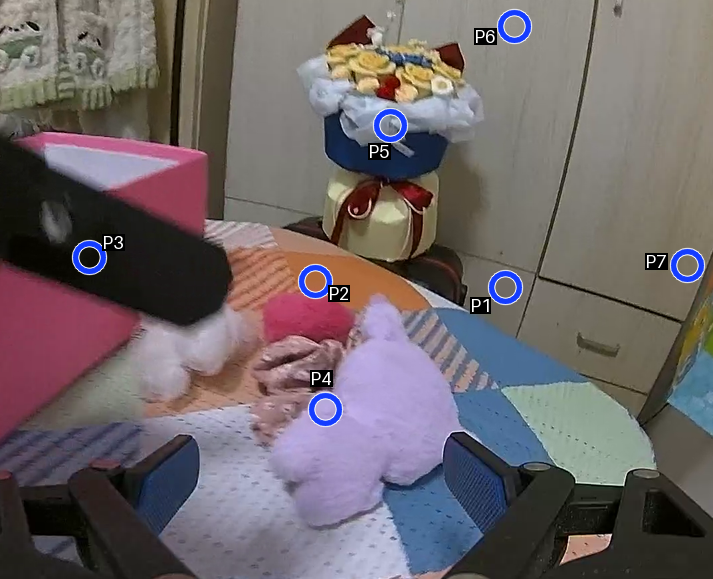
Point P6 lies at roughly 788 millimeters from the camera.
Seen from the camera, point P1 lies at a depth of 991 millimeters.
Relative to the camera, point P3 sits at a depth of 65 millimeters.
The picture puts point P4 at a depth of 224 millimeters.
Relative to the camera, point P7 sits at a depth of 841 millimeters.
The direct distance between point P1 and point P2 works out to 637 millimeters.
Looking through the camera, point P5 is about 668 millimeters away.
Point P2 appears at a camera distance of 453 millimeters.
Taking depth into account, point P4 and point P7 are 924 millimeters apart.
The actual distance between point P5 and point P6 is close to 371 millimeters.
